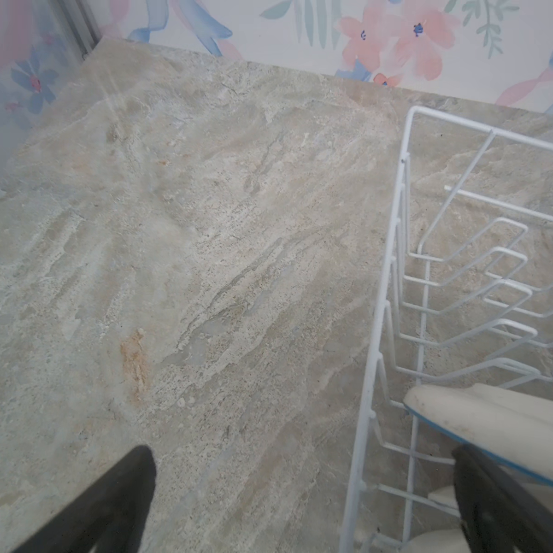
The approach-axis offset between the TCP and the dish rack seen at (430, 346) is 15.5 centimetres.
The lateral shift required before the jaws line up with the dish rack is 11.2 centimetres to the right.
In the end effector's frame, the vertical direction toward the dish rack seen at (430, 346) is down.
